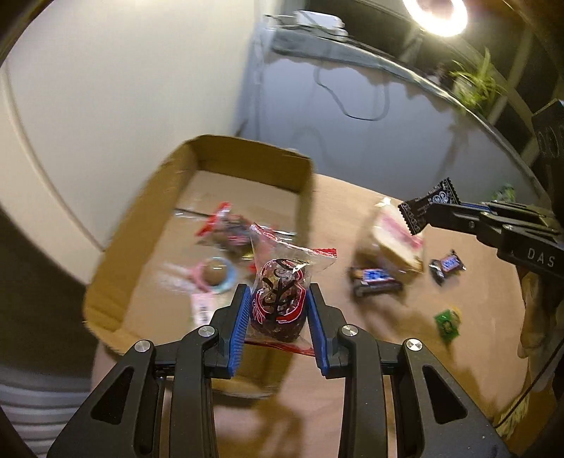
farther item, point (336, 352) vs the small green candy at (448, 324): small green candy at (448, 324)
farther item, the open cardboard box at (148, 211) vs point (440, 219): open cardboard box at (148, 211)
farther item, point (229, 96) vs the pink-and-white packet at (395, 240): point (229, 96)
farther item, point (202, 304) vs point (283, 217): point (283, 217)
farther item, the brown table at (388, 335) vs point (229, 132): point (229, 132)
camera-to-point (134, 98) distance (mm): 150
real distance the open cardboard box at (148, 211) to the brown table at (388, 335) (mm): 303
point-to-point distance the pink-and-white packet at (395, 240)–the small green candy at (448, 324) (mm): 154
